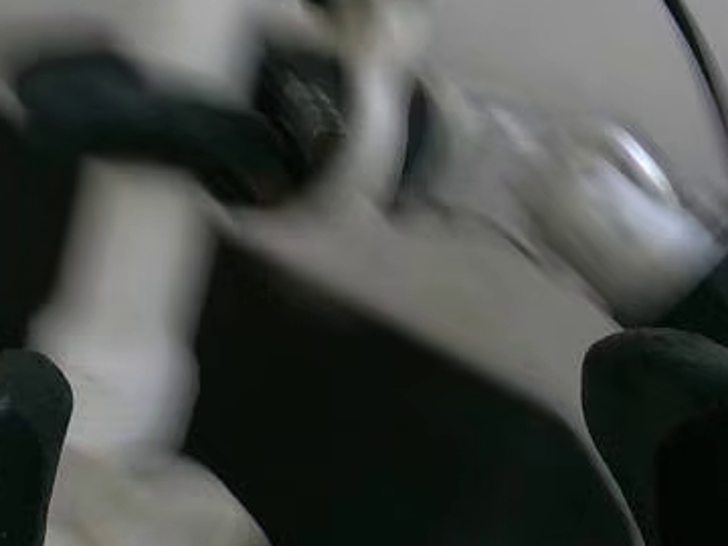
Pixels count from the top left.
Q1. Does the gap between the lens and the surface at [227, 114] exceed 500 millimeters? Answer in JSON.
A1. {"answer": false}

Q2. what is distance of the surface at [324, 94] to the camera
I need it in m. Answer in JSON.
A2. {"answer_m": 0.266}

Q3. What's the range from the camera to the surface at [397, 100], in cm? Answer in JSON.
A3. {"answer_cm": 28.7}

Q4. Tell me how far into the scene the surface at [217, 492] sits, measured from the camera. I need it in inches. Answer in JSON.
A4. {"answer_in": 13.4}

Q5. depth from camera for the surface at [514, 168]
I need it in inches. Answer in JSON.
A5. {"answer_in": 12.6}

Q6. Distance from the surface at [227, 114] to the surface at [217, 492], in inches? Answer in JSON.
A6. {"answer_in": 6.5}

